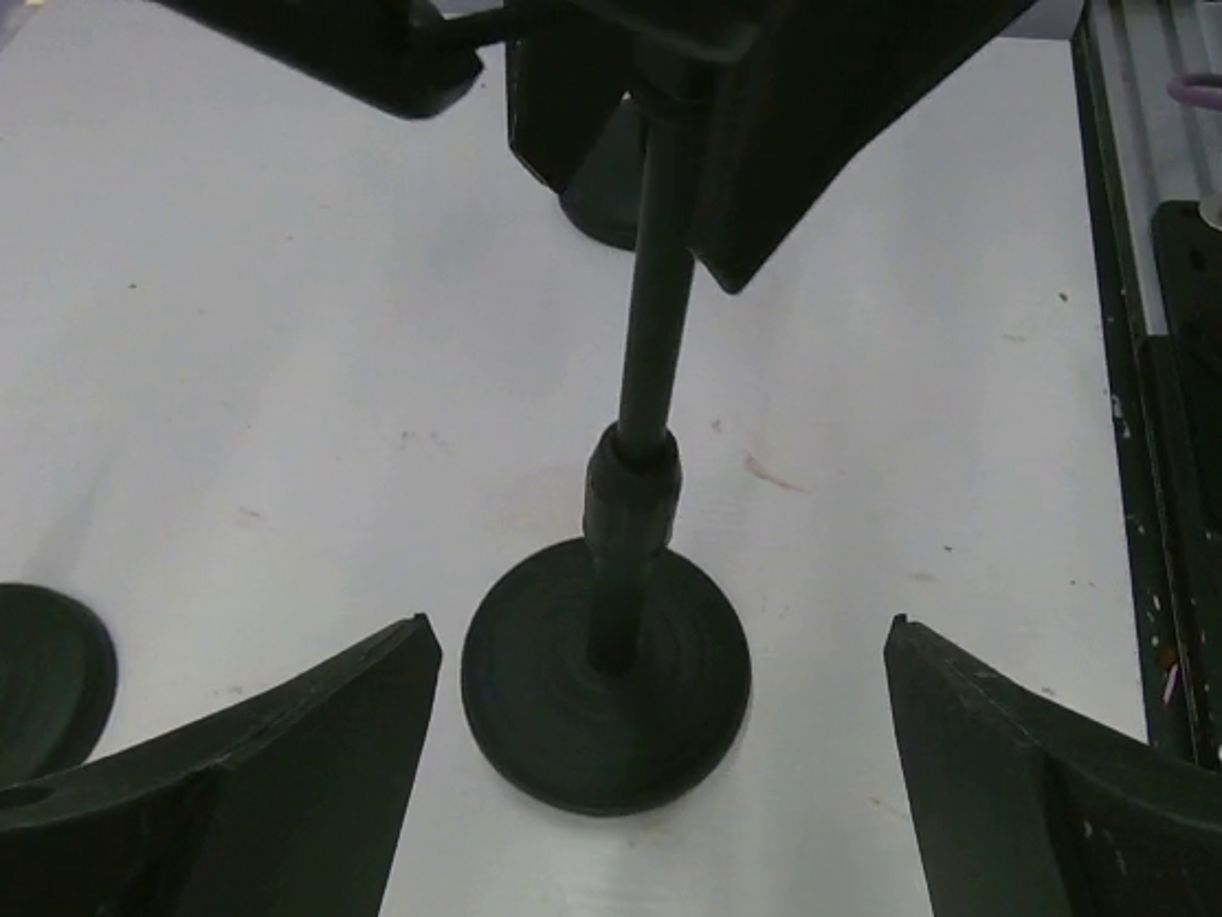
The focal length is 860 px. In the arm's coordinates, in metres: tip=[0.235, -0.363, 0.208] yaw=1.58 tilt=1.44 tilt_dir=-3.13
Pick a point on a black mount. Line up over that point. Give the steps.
Black mount: pixel (605, 665)
Where the gripper would land: (709, 870)
Error right in the picture ~ -0.036 m
Error up in the picture ~ 0.067 m
Picture right, in the arm's axes = (cos(yaw), sin(yaw)) = (cos(1.58), sin(1.58)) = (-0.009, 1.000)
Picture up, in the arm's axes = (-sin(yaw), cos(yaw)) = (-1.000, -0.009)
Move = error right * picture right + error up * picture up = -0.036 * (-0.009, 1.000) + 0.067 * (-1.000, -0.009) = (-0.067, -0.037) m
New position = tip + move = (0.235, -0.363) + (-0.067, -0.037) = (0.168, -0.400) m
Distance to move = sqrt((-0.067)**2 + (-0.037)**2) = 0.077 m
Lined up before moving (within 0.02 m)? 0.077 >= 0.02, so no
